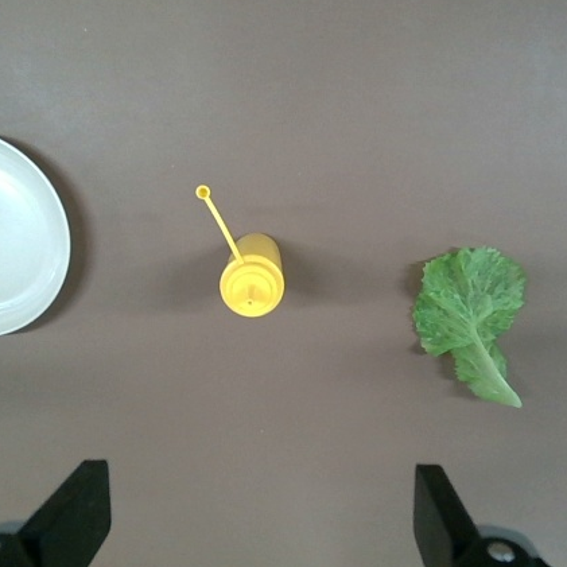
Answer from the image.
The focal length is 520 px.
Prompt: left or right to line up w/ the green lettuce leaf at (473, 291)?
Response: right

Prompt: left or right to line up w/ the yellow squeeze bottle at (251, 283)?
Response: left

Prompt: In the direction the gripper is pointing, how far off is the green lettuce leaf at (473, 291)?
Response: 35.8 cm

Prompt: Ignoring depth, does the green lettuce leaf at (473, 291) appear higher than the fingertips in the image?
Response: yes

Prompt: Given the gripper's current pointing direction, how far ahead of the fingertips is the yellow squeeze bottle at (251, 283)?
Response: 21.7 cm

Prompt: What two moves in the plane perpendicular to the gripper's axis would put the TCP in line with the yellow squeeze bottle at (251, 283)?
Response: 2.3 cm to the left, 3.7 cm up

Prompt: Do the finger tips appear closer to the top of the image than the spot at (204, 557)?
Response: yes

